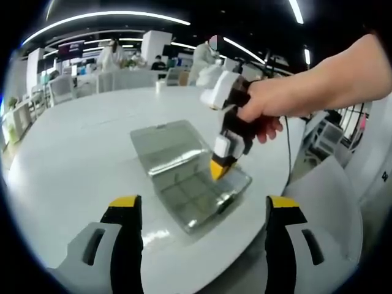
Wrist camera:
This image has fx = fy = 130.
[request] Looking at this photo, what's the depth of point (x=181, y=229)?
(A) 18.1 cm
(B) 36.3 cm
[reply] A
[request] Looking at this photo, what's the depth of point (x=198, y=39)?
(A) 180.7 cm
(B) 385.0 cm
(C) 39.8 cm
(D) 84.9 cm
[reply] B
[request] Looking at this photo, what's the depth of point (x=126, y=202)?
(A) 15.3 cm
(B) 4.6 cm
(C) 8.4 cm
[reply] C
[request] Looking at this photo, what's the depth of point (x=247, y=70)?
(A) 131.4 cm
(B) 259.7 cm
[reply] A
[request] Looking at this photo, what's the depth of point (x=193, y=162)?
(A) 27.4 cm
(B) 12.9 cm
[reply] A
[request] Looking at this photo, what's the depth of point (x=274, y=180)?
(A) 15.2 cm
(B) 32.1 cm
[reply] B
